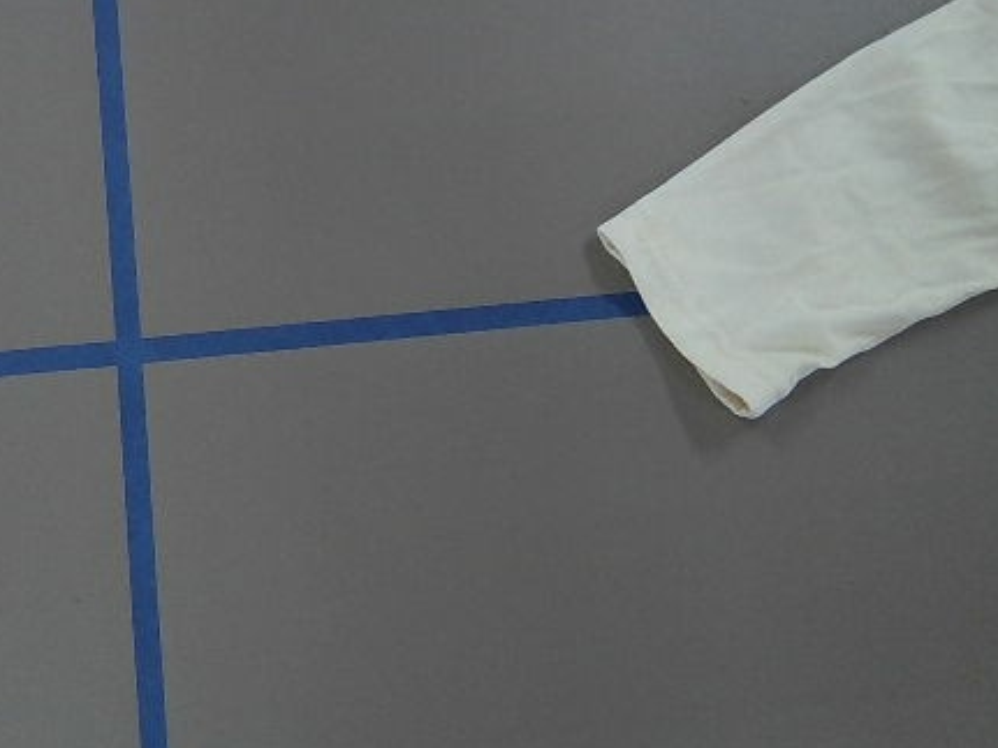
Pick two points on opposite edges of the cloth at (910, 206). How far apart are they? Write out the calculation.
Physical span ≈ 10.4 cm
Edges: (836, 68), (960, 299)
Span in pixels = √((960 − 836)² + (299 − 68)²) = 262 px
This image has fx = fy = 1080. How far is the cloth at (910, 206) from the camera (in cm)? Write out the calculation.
Depth = focal length × physical span / span in pixels = 1080 × 10.4 / 262 = 42.9 cm
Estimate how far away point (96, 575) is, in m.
0.404
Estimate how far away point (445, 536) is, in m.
0.410
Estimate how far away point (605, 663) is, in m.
0.404
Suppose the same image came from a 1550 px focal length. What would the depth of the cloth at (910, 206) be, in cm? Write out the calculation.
Depth = focal length × physical span / span in pixels = 1550 × 10.4 / 262 = 61.5 cm
